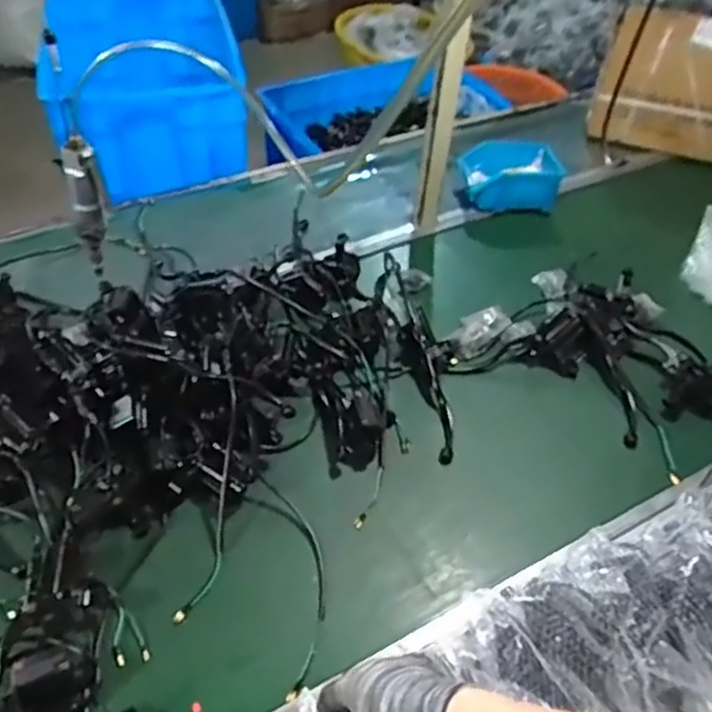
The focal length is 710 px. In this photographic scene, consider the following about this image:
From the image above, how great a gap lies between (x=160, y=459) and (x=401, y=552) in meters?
0.314

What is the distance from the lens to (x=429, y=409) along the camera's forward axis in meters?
1.003

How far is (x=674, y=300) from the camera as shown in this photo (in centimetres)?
128.0

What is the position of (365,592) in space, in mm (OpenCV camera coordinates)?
(11, 274, 820)

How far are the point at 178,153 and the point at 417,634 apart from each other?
112.7 centimetres

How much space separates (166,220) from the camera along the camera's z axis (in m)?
1.266

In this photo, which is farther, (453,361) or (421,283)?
(421,283)

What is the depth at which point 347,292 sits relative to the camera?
1.112 meters

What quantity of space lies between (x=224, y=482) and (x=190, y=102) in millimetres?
875

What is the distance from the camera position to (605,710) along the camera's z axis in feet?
2.081

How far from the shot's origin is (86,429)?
0.880 meters

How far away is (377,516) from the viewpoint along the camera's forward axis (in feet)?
2.921

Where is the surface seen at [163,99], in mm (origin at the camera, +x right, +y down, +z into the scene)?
(-375, -500, 1379)

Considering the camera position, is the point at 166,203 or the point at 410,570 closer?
the point at 410,570

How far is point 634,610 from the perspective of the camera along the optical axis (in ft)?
2.268

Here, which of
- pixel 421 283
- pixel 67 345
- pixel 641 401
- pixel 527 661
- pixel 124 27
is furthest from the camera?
pixel 124 27

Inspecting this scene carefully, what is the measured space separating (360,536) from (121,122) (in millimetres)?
967

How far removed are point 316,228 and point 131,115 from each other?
1.447ft

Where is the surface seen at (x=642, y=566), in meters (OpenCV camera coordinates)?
(0.292, 0.214, 0.722)

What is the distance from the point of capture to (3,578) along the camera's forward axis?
79.9 cm

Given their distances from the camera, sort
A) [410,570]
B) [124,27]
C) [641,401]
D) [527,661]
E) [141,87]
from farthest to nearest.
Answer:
[124,27]
[141,87]
[641,401]
[410,570]
[527,661]

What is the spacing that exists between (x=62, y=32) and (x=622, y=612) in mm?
1644

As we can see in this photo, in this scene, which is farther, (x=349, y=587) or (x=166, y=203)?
(x=166, y=203)
